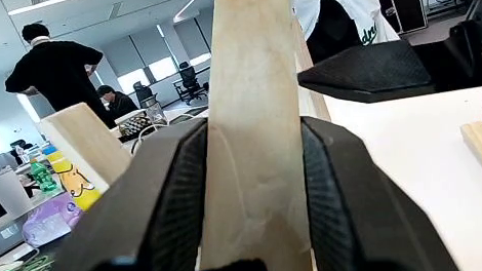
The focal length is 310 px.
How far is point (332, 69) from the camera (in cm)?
16.4
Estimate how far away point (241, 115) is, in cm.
8.7
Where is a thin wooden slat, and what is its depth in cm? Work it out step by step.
Location: (255, 205)
Edges: (208, 133), (299, 128)
Apparent size = √((299 - 208)² + (133 - 128)²) = 91 px
Actual size ≈ 2.5 cm
Distance from the camera = focal length × actual size / apparent size = 310 × 2.5 / 91 = 8.5 cm
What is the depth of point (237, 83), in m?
0.091
